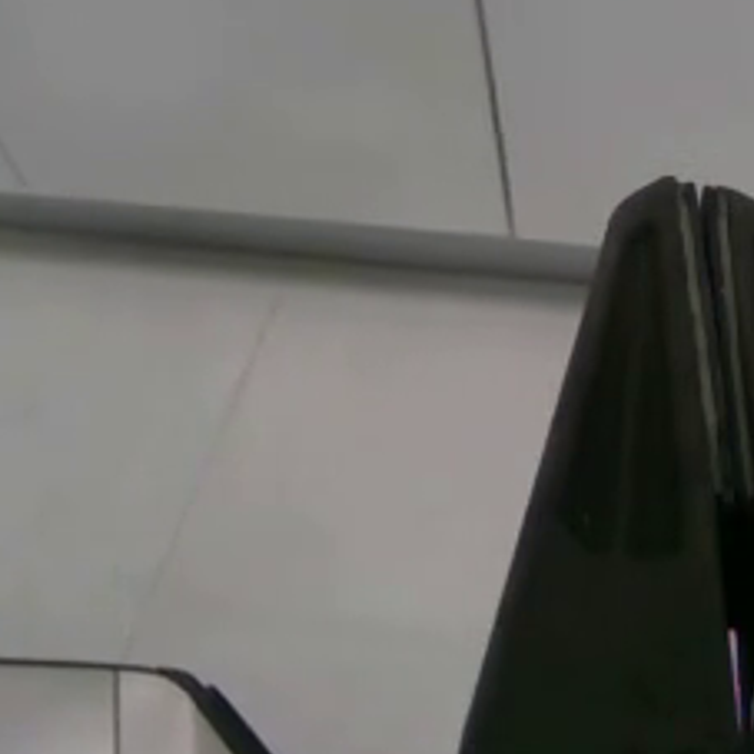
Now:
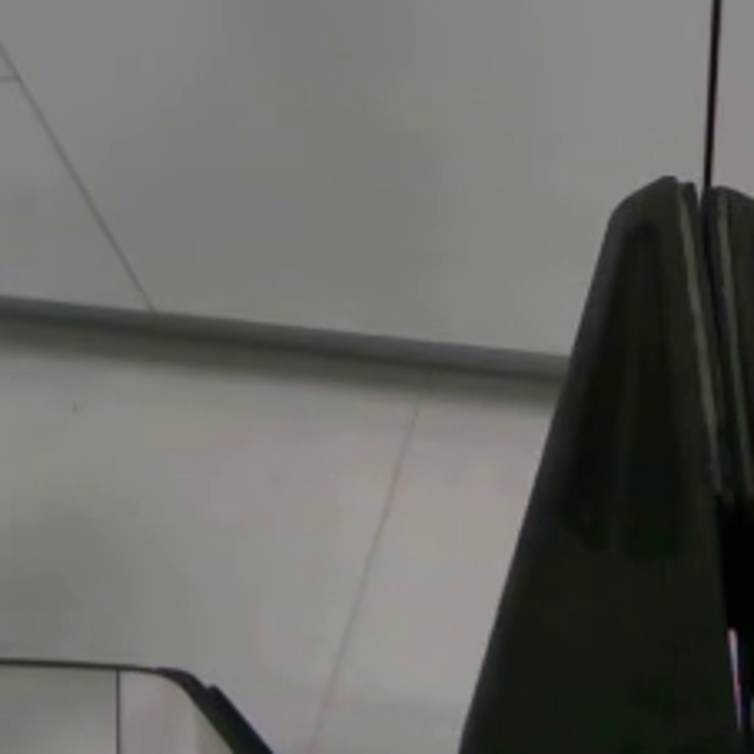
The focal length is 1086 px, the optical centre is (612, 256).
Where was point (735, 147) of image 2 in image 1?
[504, 15]
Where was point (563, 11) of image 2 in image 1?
out of view
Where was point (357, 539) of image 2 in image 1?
[210, 401]
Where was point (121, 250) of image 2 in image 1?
out of view
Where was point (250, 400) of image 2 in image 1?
[125, 285]
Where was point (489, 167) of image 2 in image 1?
[296, 39]
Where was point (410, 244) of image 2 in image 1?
[240, 118]
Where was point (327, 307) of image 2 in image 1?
[178, 186]
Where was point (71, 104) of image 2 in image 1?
out of view
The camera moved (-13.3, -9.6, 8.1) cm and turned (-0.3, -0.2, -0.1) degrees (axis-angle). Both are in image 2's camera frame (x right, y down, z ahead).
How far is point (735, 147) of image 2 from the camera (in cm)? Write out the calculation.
Match in image 1: (504, 15)
Lens distortion: small
Corrected for the turn = (504, 15) rotated by (0.3, 0.2, 0.1) degrees = (508, 9)
Parallax in x = 508 − 735 = -227 px
Pixels from centre = 508 − 612 = -104 px
Depth = (focal length × move right − pixels from centre × move ahead) / parallax = (1086 × (-13.3) − (-104) × 8.1) / (-227) = (-14443.8 − (-842.4)) / (-227) = -13601.4 / (-227) = 59.9 cm
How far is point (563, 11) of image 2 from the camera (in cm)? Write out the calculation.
Match in image 1: out of view, so can't triangulate
Depth by eye ≈ 53.5 cm
